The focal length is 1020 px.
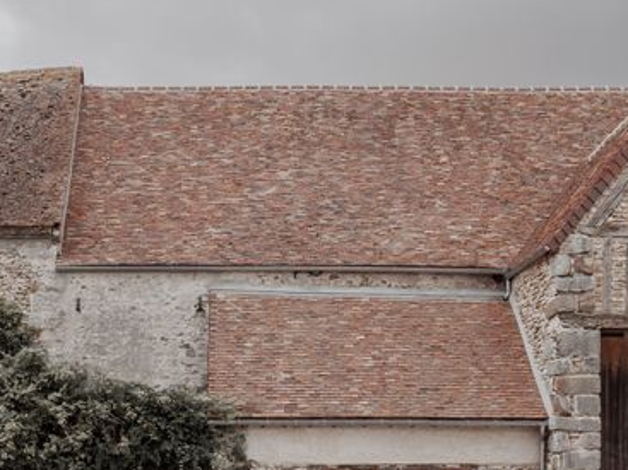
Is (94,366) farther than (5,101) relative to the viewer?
No

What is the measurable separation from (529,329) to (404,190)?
3.75m

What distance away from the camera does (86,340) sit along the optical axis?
16.3m

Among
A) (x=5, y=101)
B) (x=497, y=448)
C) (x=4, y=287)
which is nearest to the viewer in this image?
(x=497, y=448)

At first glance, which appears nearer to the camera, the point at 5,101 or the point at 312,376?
the point at 312,376

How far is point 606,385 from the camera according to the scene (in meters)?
14.2

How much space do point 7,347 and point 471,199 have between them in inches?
317

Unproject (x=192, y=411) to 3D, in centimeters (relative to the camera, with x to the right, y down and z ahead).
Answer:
(-163, 236, 1361)

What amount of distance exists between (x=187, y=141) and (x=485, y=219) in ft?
18.8

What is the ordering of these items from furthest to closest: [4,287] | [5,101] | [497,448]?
[5,101] > [4,287] > [497,448]

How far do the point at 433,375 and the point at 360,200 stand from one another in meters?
4.10

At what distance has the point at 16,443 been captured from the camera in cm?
1341

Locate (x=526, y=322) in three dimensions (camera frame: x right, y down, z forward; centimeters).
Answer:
(326, 134, 1554)

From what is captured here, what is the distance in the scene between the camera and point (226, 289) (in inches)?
644

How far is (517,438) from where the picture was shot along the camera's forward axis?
1406 centimetres

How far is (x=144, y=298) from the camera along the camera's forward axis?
16430 mm

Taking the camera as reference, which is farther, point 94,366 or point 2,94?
point 2,94

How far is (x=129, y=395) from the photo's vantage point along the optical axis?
13.8 metres

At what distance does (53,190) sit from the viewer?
17.3 metres

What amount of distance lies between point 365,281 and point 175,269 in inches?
120

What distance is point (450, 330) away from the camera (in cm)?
1557

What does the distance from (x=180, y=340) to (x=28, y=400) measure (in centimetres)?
320

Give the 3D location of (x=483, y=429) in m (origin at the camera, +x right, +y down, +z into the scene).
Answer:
(2.35, 2.71, 13.99)
